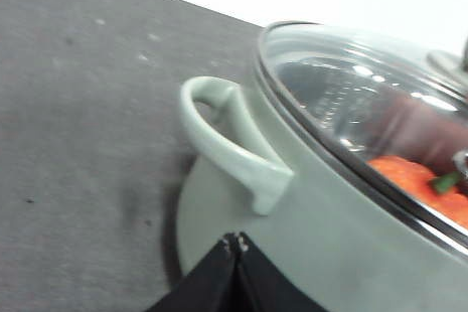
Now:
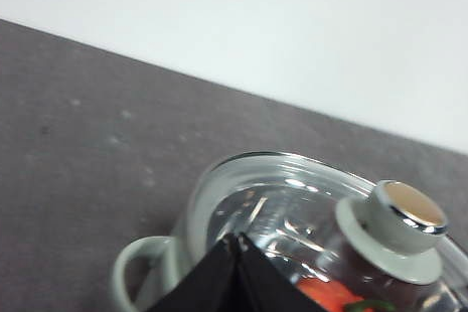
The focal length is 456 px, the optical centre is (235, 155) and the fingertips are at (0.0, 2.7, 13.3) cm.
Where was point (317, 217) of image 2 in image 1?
[385, 106]
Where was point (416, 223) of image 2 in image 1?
out of view
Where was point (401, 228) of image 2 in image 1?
out of view
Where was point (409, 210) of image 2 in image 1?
out of view
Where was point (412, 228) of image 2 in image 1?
out of view
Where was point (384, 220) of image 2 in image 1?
out of view
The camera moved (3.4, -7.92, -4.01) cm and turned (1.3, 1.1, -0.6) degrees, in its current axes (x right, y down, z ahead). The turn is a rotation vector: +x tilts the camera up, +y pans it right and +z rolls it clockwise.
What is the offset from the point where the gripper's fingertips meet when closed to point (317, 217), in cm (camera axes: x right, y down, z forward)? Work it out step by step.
Same point in image 1: (385, 106)
Lens distortion: small
Corrected for the turn = (385, 106) rotated by (-1.3, -1.1, 0.6) degrees = (375, 118)
Shift in y = 118 − 217 = -99 px
Pixels from centre = 118 − 155 = -37 px
Depth = (focal length × move down − pixels from centre × move ahead) ÷ shift = (456 × (-7.92) − (-37) × (-4.01)) ÷ (-99) = (-3611.52 − 148.37) ÷ (-99) = -3759.89 ÷ (-99) = 38.0 cm
Right of the camera = (x − centre x) × depth ÷ focal length = (317 − 235) × 38.0 ÷ 456 = 6.8 cm
Down from the camera = (y − centre y) × depth ÷ focal length = (217 − 155) × 38.0 ÷ 456 = 5.2 cm
Offset = (right, down, depth) − fingertips = (6.8, 5.2, 38.0) − (0.0, 2.7, 13.3) = (6.8, 2.5, 24.7) cm
If I closed now, would that point be between the fingertips? no
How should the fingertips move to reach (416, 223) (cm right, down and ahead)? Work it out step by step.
Same point in image 1: out of view, so can't triangulate
Depth by eye ≈ 24.9 cm
Right of the camera = (x − centre x) × depth ÷ focal length = (416 − 235) × 24.9 ÷ 456 = 9.9 cm
Down from the camera = (y − centre y) × depth ÷ focal length = (223 − 155) × 24.9 ÷ 456 = 3.7 cm
Offset = (right, down, depth) − fingertips = (9.9, 3.7, 24.9) − (0.0, 2.7, 13.3) = (9.9, 1.0, 11.6) cm
If I closed now, would that point be between the fingertips? no
